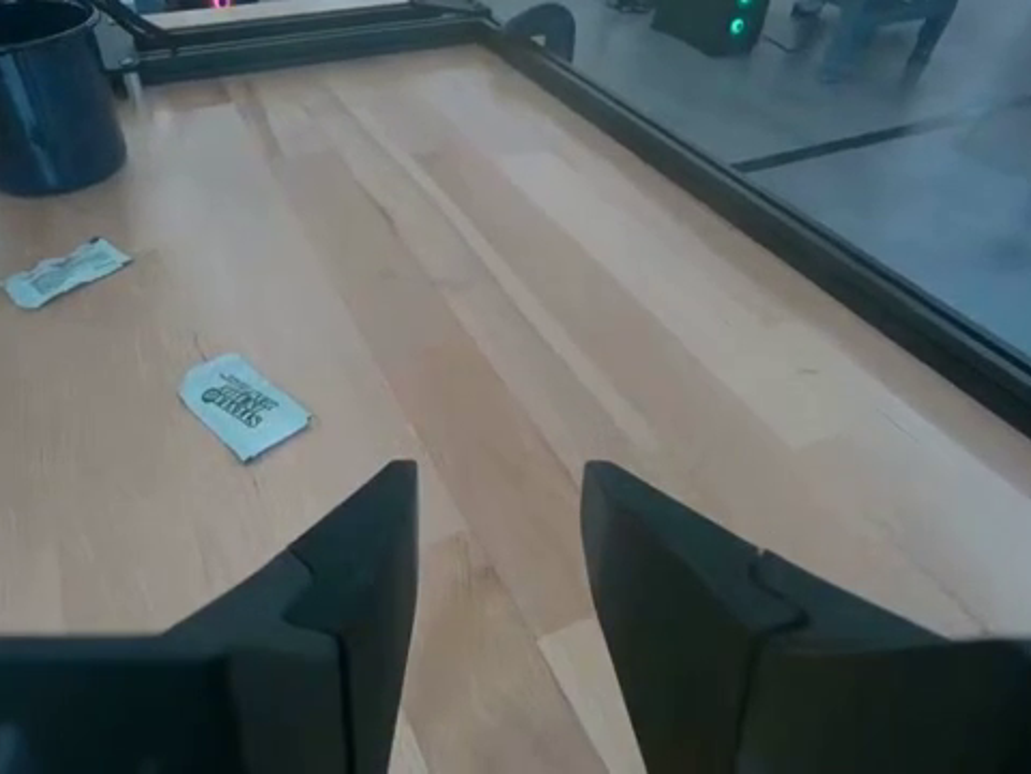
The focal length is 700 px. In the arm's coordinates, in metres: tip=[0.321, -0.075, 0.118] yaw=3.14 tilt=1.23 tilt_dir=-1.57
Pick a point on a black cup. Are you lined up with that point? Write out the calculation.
Black cup: pixel (26, 97)
Going straight down, the gripper lands: below the picture
Gap right in the picture ~ -0.248 m
Gap up in the picture ~ 0.331 m
Picture right, in the arm's axes = (cos(yaw), sin(yaw)) = (cos(3.14), sin(3.14)) = (-1.000, 0.002)
Picture up, in the arm's axes = (-sin(yaw), cos(yaw)) = (-0.002, -1.000)
Move = gap right * picture right + gap up * picture up = -0.248 * (-1.000, 0.002) + 0.331 * (-0.002, -1.000) = (0.247, -0.331) m
New position = tip + move = (0.321, -0.075) + (0.247, -0.331) = (0.568, -0.406) m
Distance to move = sqrt(0.247**2 + (-0.331)**2) = 0.413 m
Lined up (within 0.02 m)? 0.413 >= 0.02, so no
